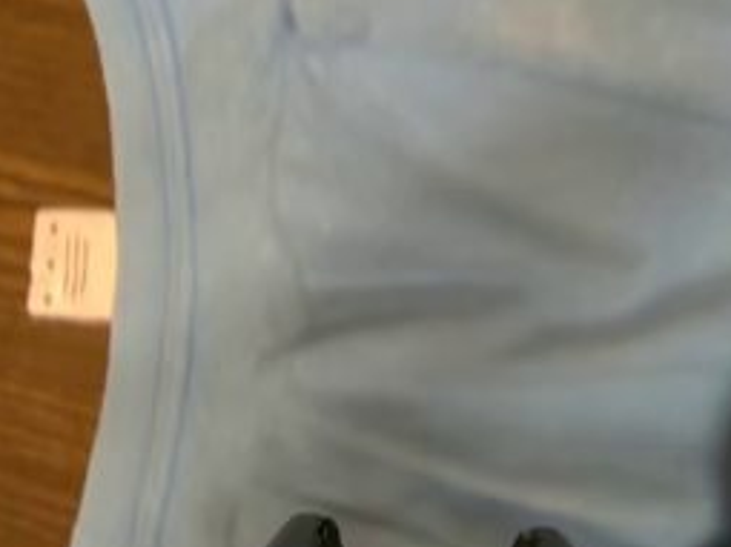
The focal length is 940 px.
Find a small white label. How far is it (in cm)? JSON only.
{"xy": [70, 264], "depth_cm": 22.5}
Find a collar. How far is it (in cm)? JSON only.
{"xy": [156, 150], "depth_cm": 21.9}
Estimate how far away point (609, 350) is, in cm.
20.2
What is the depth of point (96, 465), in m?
0.22
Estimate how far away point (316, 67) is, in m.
0.21
